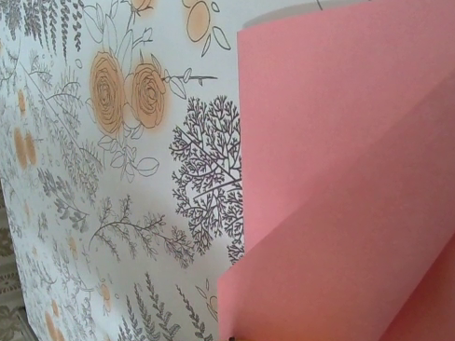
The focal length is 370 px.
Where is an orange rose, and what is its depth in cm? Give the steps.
Location: (107, 91)
Edge pixels: (105, 52), (110, 135)
Apparent span = sqrt((110 - 105)**2 + (135 - 52)**2) = 83 px
Real span ~ 3.9 cm
Depth = focal length * real span / apparent span = 370 * 3.9 / 83 = 17.4 cm
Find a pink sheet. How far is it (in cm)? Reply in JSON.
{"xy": [368, 164], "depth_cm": 7.7}
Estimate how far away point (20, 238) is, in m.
0.441
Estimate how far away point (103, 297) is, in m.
0.249
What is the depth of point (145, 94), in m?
0.153
